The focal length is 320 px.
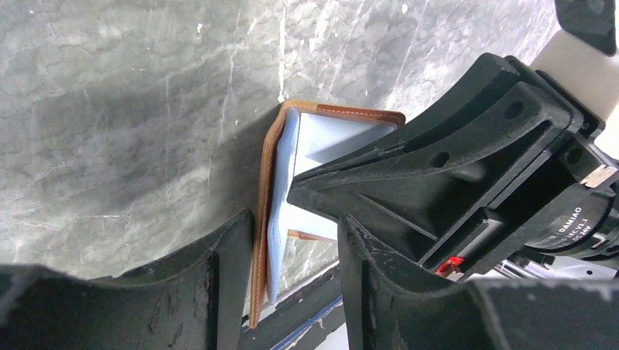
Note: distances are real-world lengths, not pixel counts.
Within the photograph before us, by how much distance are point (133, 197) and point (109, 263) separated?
0.122ft

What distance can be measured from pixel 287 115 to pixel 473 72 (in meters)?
0.10

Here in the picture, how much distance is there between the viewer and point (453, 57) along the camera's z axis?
323 mm

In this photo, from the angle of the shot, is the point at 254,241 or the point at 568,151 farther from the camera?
the point at 254,241

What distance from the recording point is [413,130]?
15.7 centimetres

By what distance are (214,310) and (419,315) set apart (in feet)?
0.20

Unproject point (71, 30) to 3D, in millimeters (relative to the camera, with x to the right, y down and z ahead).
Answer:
(-85, -53, 112)

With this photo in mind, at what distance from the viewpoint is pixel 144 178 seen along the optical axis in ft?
0.50

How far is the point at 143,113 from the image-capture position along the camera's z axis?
0.14 metres

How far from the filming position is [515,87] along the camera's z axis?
0.12m

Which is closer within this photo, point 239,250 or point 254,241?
point 239,250

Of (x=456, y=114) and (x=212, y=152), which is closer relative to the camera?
(x=456, y=114)

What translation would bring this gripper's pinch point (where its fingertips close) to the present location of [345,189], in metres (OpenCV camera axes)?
(0.025, -0.011, 0.011)

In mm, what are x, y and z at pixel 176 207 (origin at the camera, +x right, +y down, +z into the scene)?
(-72, 16, 170)

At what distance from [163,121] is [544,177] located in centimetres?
16.9

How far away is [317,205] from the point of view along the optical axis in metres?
0.17

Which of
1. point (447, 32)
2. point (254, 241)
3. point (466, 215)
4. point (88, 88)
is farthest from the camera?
point (447, 32)

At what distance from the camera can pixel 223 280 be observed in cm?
9.6

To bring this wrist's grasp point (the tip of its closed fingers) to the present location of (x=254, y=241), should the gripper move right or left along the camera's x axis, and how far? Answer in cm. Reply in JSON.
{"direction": "left", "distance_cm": 2.2}

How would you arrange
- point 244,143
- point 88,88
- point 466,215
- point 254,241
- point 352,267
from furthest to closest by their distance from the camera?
point 244,143
point 254,241
point 466,215
point 88,88
point 352,267

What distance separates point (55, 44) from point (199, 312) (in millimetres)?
108

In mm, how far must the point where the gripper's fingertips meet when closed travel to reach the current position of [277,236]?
23

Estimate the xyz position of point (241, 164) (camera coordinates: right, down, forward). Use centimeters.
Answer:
(-4.0, -0.8, 18.9)

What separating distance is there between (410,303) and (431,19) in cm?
28.3

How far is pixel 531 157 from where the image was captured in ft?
0.40

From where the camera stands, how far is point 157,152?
151mm

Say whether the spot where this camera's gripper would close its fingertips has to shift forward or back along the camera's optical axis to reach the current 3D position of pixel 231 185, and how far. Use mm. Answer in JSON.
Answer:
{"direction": "forward", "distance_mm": 41}
